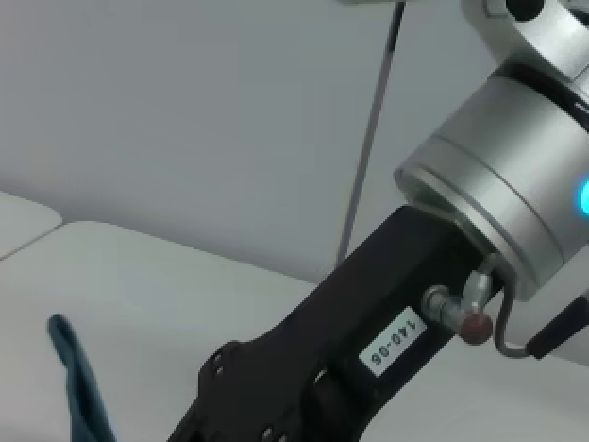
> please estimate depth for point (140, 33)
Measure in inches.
The depth is 30.5in.
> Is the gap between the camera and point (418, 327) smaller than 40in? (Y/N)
Y.
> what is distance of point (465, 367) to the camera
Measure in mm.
Its depth is about 701mm.
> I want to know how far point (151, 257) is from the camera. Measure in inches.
About 30.1in from the camera.
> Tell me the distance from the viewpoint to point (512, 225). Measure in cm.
Estimated at 37.6cm.
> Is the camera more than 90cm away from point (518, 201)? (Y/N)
N.
